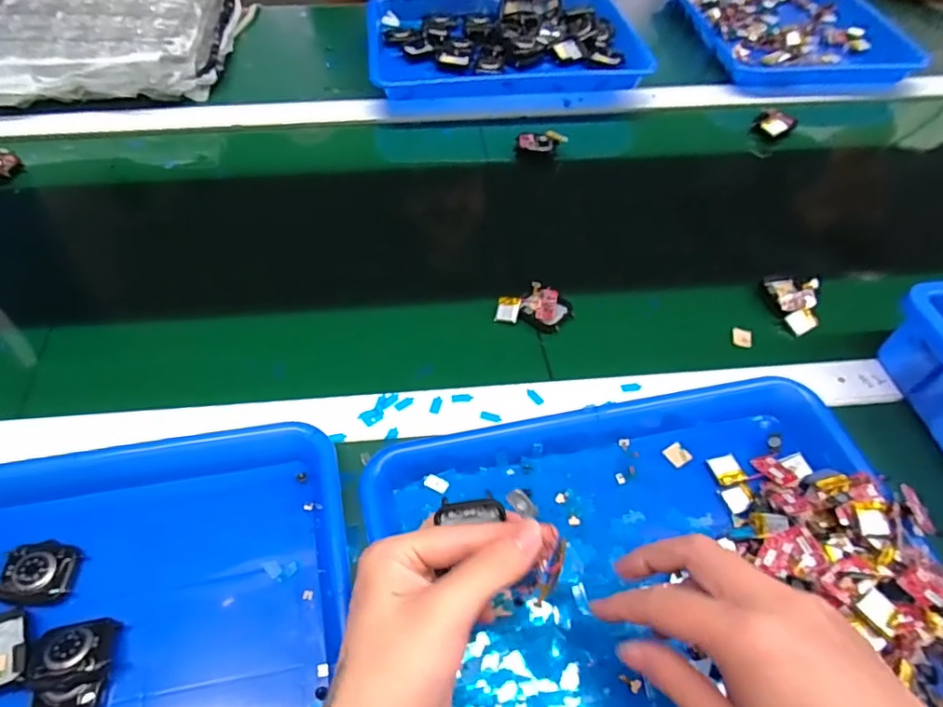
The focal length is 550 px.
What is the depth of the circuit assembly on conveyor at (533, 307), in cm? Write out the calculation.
Edge pixels: (498, 299), (572, 315)
Physical span ≈ 6.6 cm
Span in the image = √((572 − 498)² + (315 − 299)²) = 76 px
Depth = focal length × physical span / span in the image = 550 × 6.6 / 76 = 47.8 cm
